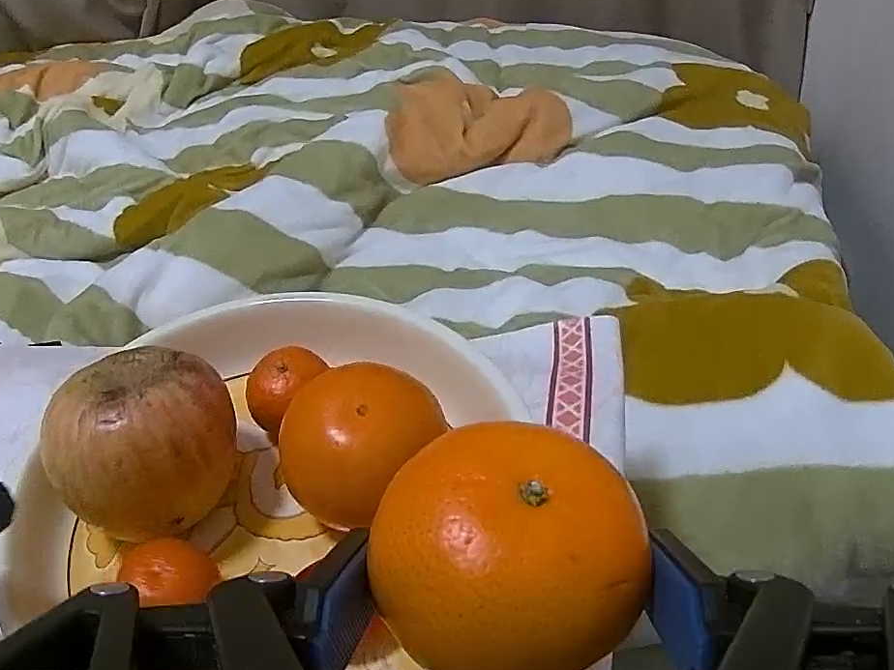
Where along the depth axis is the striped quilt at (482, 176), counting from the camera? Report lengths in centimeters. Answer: 77.5 centimeters.
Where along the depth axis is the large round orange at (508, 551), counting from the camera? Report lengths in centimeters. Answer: 11.5 centimeters.
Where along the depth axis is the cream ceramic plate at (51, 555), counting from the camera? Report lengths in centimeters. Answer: 22.4 centimeters.
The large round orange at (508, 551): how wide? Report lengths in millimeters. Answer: 49 millimeters.
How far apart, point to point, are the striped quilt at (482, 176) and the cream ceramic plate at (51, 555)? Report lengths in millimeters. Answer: 635 millimeters.
